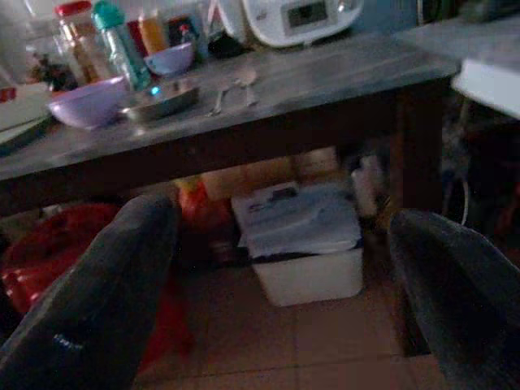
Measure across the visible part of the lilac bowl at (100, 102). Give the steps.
Physical size ≈ 12.8 cm
Edge pixels: (57, 117), (126, 94)
Apparent size = sqrt((126 - 57)^2 + (117 - 94)^2) = 73 px
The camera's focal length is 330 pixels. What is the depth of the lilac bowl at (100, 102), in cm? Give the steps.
Distance from the camera = focal length * physical size / apparent size = 330 * 12.8 / 73 = 57.9 cm
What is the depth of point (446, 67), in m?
0.43
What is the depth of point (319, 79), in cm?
51.3
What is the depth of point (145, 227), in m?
0.08
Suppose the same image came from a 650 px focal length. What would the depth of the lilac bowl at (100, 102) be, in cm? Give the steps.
Distance from the camera = focal length * physical size / apparent size = 650 * 12.8 / 73 = 114.0 cm
